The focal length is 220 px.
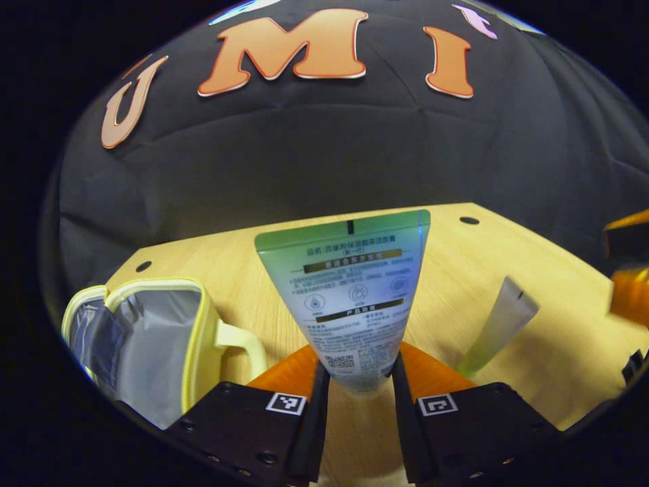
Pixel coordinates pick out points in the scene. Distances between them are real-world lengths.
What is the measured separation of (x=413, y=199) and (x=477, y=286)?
0.384 metres

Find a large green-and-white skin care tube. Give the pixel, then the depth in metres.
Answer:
(349,297), 0.071 metres

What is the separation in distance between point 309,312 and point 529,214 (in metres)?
1.071

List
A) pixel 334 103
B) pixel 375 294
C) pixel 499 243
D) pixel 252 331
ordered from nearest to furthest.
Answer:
pixel 375 294, pixel 252 331, pixel 499 243, pixel 334 103

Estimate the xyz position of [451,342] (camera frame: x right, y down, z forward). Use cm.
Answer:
(12.8, 12.0, 17.2)

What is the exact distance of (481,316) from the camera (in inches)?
7.50

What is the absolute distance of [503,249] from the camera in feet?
1.009

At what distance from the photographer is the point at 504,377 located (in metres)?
0.110

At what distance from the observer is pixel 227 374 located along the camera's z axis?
0.176 m

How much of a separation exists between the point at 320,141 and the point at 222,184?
0.856 feet

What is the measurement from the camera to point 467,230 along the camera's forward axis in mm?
401

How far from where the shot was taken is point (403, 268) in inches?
2.66

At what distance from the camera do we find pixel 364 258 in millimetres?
65

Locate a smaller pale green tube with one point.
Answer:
[501, 325]

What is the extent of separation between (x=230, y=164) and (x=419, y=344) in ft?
1.742

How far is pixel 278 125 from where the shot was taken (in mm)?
405

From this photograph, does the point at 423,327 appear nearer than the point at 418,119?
Yes

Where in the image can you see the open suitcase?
(147,338)

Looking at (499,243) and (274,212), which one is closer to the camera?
(499,243)

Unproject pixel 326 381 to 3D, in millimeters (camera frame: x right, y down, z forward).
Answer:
(-3, 80, 90)
